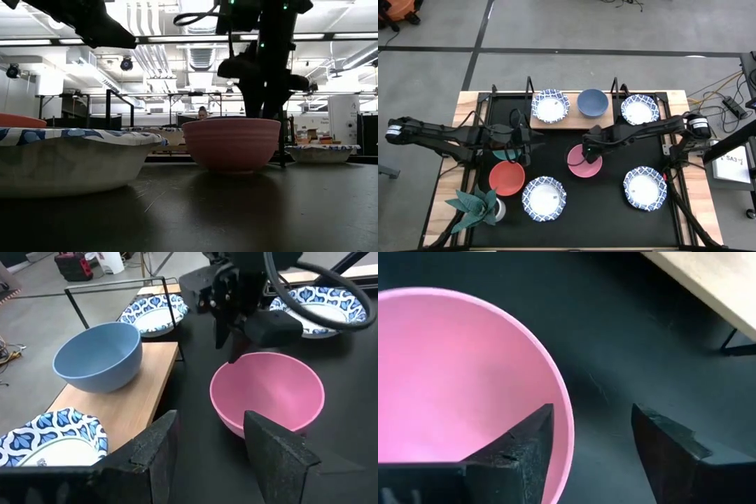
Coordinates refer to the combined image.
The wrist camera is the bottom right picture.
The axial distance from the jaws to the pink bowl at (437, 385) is 5.4 cm.
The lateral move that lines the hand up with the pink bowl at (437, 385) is 11.1 cm to the left.
